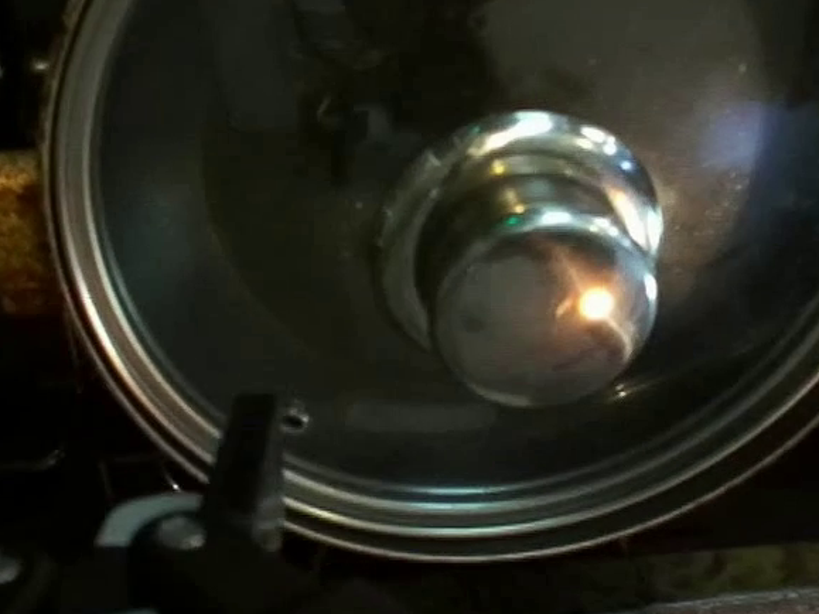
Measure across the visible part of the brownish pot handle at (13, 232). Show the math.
Actual span ≈ 3.8 cm
Edge pixels: (1, 151), (27, 316)
Span in pixels = √((27 - 1)² + (316 - 151)²) = 167 px
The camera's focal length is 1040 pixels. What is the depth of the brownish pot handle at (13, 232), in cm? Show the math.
Distance from the camera = focal length × actual span / span in pixels = 1040 × 3.8 / 167 = 23.7 cm
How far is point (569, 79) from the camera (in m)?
0.227
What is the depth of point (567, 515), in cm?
27.0
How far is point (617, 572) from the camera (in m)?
0.418
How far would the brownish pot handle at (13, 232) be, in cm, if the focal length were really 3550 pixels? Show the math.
Distance from the camera = focal length × actual span / span in pixels = 3550 × 3.8 / 167 = 80.8 cm
